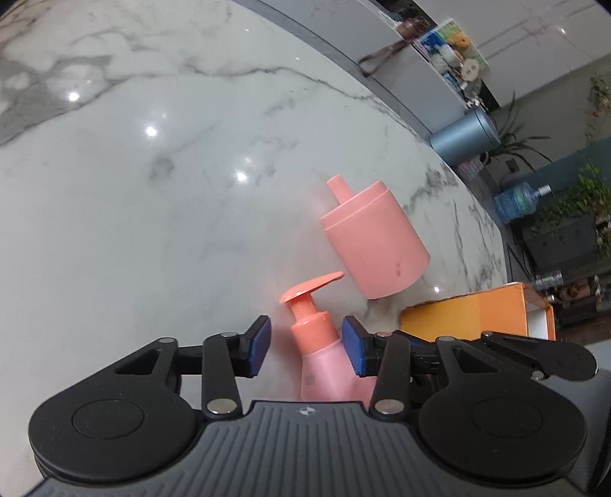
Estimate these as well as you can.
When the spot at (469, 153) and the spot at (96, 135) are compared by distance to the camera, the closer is the spot at (96, 135).
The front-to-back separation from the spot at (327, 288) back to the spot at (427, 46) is 1.038 meters.
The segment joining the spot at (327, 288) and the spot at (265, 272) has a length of 0.051 meters.
